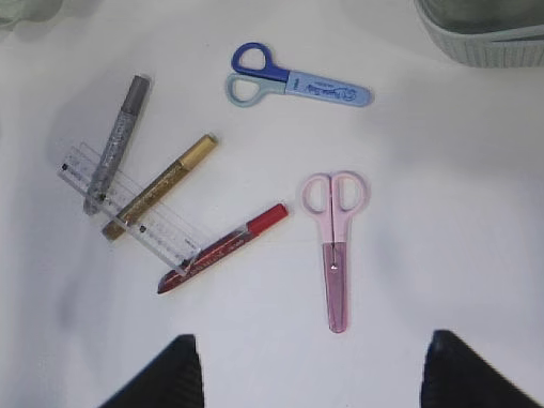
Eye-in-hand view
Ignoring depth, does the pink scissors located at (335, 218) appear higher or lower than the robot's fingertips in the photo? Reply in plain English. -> The pink scissors located at (335, 218) is higher in the photo.
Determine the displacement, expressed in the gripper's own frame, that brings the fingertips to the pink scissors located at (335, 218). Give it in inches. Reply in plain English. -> Measured from the fingertips in the gripper's own frame, the pink scissors located at (335, 218) lies 1.0 inches right, 3.2 inches down and 10.8 inches forward.
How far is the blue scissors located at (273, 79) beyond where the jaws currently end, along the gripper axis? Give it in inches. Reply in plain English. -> The forward distance from the fingertips along the tool axis to the blue scissors located at (273, 79) is 13.5 inches.
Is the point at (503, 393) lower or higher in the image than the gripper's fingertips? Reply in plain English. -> In the image, the point at (503, 393) appears lower than the gripper's fingertips.
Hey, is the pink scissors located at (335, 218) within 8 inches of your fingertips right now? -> No
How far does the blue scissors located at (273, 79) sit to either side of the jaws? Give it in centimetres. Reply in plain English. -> To line the gripper up with the blue scissors located at (273, 79), it needs to move 2.3 centimetres left.
